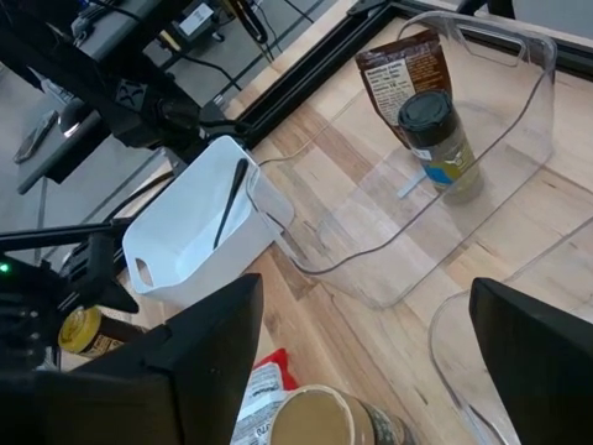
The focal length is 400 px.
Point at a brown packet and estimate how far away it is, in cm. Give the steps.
Position in the image: (403, 69)
Endpoints: (373, 104), (449, 78)
Span in pixels = √((449 − 373)² + (104 − 78)²) = 80 px
Physical span ≈ 7.5 cm
Distance from the camera = focal length × physical span / span in pixels = 400 × 7.5 / 80 = 37.5 cm
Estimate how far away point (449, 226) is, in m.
0.379
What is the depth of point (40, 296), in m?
0.371
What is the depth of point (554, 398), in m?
0.073
